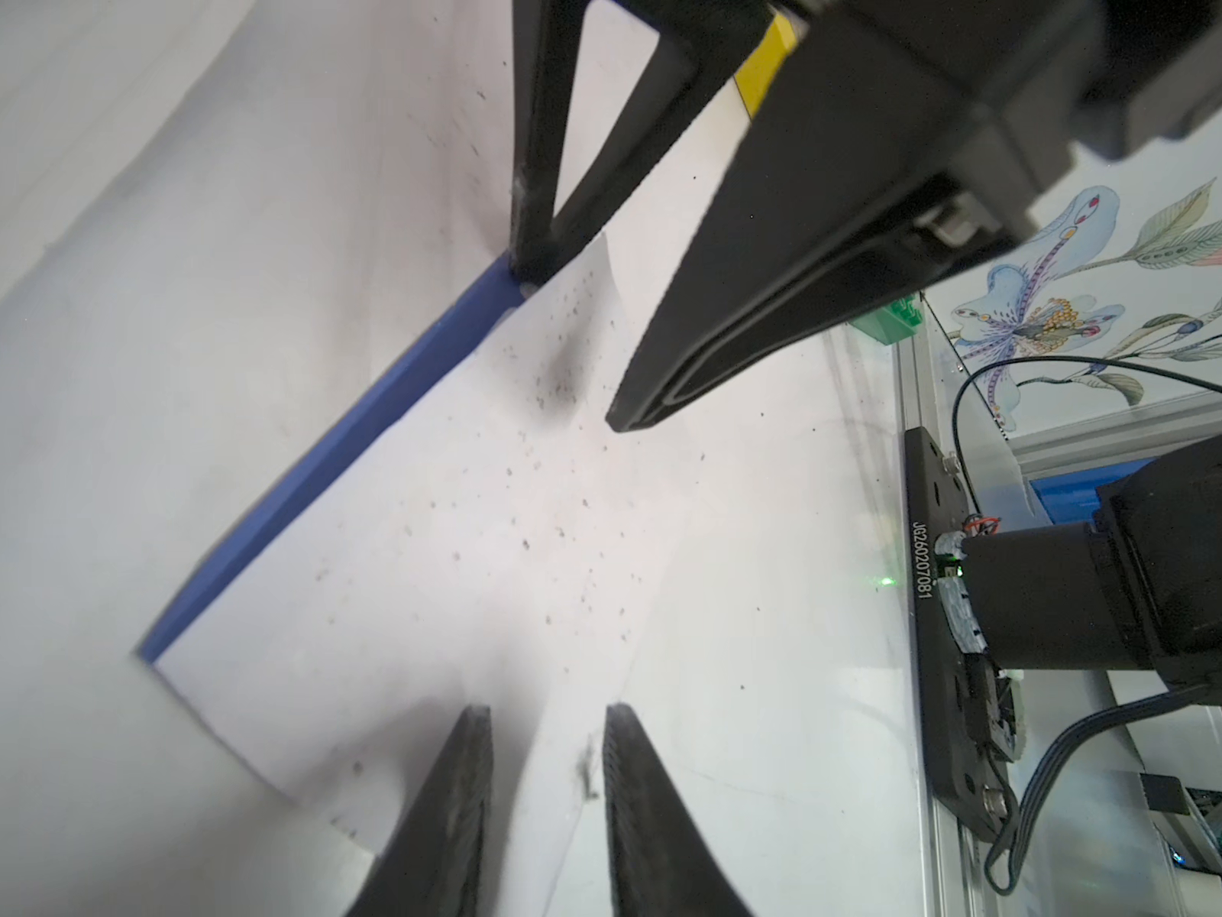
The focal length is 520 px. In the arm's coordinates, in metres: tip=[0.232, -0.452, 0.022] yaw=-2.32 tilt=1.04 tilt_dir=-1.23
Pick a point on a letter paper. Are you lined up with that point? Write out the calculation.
Letter paper: at (459, 517)
Where the gripper would land, going straight down: (511, 732)
Offset right in the image: about -0.016 m
Offset up in the image: about 0.040 m
Image right, in the arm's axes = (cos(yaw), sin(yaw)) = (cos(-2.32), sin(-2.32)) = (-0.681, -0.732)
Image up, in the arm's axes = (-sin(yaw), cos(yaw)) = (0.732, -0.681)
Move = offset right * image right + offset up * image up = -0.016 * (-0.681, -0.732) + 0.040 * (0.732, -0.681) = (0.040, -0.016) m
Target = tip + move = (0.232, -0.452) + (0.040, -0.016) = (0.272, -0.468) m
Length of the move = sqrt(0.040^2 + (-0.016)^2) = 0.043 m
Lined up (within 0.02 m)? 0.043 >= 0.02, so no
